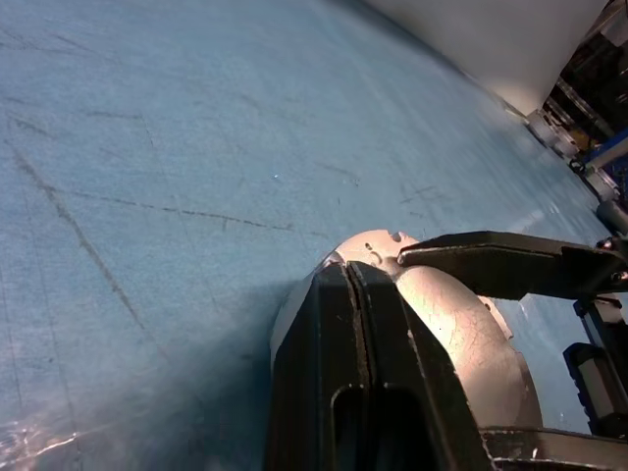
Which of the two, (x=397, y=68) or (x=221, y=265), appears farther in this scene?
(x=397, y=68)

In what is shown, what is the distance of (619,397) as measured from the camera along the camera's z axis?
123 mm

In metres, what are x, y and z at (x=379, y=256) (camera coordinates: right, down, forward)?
(0.023, 0.007, 0.132)

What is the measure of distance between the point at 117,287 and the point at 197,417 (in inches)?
1.85

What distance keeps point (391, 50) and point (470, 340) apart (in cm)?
45.5

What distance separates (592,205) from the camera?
76.8cm

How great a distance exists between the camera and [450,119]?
47.3 cm

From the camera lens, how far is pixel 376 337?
2.68 inches

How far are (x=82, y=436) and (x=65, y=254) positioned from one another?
0.174 ft

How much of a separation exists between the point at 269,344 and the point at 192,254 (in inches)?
1.73

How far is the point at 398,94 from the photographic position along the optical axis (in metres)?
0.406

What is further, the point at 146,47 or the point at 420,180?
the point at 420,180

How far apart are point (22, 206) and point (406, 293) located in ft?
0.400

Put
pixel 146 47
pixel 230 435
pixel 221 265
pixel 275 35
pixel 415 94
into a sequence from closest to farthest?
pixel 230 435 < pixel 221 265 < pixel 146 47 < pixel 275 35 < pixel 415 94

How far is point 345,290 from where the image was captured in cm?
8.1

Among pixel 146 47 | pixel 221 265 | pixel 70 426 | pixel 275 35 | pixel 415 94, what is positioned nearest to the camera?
pixel 70 426

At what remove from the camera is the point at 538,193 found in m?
0.532

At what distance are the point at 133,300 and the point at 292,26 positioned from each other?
299 mm

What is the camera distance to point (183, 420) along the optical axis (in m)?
0.111

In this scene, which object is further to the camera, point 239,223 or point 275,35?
point 275,35

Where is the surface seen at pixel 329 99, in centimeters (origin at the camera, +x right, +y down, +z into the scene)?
(1.3, -10.5, 29.5)

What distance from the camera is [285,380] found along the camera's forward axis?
0.066 meters

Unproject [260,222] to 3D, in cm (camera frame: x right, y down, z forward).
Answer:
(-2.4, -0.7, 17.7)
